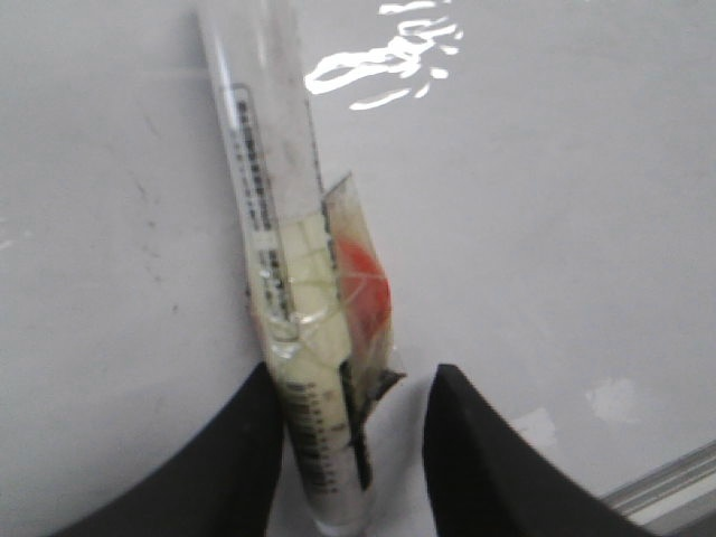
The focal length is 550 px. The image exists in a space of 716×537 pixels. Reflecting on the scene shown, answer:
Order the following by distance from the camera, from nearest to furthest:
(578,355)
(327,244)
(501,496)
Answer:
(501,496) < (327,244) < (578,355)

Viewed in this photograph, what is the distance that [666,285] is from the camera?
141mm

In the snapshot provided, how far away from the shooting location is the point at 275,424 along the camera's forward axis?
9.5 centimetres

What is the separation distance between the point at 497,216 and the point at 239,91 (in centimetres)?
6.8

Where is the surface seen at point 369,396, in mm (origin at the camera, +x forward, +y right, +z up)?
(106, 2, -29)

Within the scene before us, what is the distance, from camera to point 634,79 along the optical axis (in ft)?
0.412

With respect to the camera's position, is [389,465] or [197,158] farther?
[389,465]

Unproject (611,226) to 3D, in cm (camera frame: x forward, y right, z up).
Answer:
(13.4, 6.1, 0.5)

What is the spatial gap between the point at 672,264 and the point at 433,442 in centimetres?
8.0

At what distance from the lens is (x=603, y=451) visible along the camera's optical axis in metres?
0.150

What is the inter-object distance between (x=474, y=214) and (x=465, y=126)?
0.020 m

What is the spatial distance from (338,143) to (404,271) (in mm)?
32

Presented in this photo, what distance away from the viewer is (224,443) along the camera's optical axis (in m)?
0.080

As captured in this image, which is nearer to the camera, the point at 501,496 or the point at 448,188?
the point at 501,496

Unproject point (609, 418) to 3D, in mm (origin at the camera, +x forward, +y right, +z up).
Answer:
(148, 66, -46)

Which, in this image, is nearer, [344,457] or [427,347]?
[344,457]

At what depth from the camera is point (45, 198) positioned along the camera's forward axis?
10.6 centimetres

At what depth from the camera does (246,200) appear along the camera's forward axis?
0.294 ft

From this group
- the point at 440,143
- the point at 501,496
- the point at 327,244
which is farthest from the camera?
the point at 440,143

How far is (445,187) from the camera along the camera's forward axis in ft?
0.402

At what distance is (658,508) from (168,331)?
0.465 ft

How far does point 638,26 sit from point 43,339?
0.142 metres

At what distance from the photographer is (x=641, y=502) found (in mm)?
156
